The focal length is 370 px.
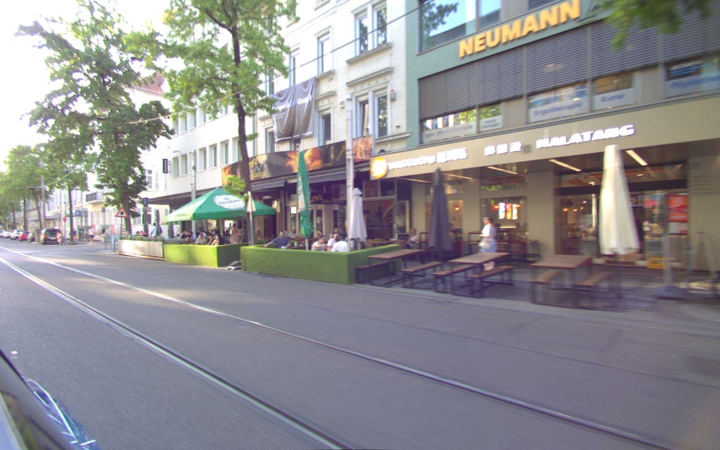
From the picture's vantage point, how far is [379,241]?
601 inches

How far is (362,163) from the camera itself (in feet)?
44.8

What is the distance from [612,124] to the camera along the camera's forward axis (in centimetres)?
832

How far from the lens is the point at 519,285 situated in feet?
28.8

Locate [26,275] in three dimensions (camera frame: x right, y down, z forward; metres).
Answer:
(-11.83, 1.81, 13.47)

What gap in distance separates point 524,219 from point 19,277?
769 inches

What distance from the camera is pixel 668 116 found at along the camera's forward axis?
765 centimetres

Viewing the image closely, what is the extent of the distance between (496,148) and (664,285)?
188 inches

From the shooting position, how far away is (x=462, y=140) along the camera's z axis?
35.5ft

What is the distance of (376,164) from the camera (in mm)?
12962

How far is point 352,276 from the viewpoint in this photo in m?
9.90

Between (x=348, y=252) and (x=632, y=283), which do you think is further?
(x=348, y=252)

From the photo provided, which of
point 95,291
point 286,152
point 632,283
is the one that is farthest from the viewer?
point 286,152

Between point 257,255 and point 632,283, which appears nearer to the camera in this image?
point 632,283

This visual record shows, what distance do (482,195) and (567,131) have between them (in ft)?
14.0

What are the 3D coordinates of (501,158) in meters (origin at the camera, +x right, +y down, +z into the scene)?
(3.93, -1.71, 9.99)

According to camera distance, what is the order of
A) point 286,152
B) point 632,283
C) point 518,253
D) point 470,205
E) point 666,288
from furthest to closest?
point 286,152
point 470,205
point 518,253
point 632,283
point 666,288

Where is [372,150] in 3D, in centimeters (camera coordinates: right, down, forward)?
(66, -255, 1347)

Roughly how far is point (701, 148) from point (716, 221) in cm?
177

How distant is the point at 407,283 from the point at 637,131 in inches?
238

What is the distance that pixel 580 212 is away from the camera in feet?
38.4

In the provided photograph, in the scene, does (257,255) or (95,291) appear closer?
(95,291)

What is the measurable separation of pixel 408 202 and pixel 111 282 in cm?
1039
